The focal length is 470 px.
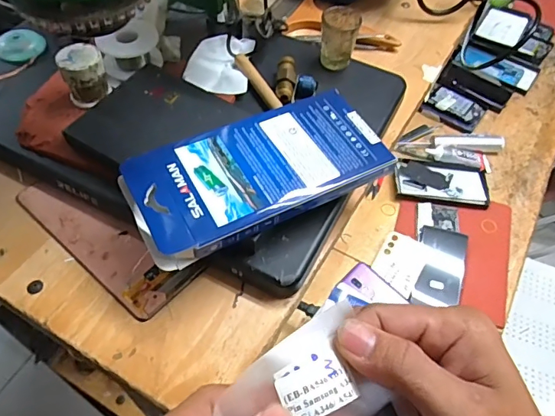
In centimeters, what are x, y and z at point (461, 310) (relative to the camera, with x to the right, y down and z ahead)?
(8.6, 4.8, 21.7)

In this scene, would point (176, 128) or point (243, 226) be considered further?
point (176, 128)

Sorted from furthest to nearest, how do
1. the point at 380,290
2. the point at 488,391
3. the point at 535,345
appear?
the point at 535,345 > the point at 380,290 > the point at 488,391

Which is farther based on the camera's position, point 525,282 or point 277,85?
point 525,282

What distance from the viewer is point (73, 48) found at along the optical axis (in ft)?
1.253

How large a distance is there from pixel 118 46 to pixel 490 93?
86.6 cm

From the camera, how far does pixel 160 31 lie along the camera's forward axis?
0.443 m

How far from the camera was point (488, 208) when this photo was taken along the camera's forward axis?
0.854 metres

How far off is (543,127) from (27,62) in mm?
951

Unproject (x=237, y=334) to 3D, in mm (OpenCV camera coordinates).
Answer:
(-27, 87, 322)

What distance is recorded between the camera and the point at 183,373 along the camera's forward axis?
0.998 ft

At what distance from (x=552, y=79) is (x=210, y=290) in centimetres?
104.1

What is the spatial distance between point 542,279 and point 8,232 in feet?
3.678

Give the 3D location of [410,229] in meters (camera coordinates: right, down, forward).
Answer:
(0.237, 0.039, 0.827)

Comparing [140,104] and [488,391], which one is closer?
[488,391]

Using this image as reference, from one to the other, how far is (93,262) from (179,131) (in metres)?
0.117

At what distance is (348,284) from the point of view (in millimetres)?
760

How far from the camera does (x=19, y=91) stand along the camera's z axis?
414 millimetres

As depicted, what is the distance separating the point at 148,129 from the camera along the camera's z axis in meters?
0.367

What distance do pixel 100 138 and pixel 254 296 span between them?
16.7 cm

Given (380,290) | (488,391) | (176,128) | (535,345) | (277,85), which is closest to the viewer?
(488,391)

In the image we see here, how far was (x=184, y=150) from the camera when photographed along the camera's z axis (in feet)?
1.090

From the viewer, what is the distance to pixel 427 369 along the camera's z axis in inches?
7.78
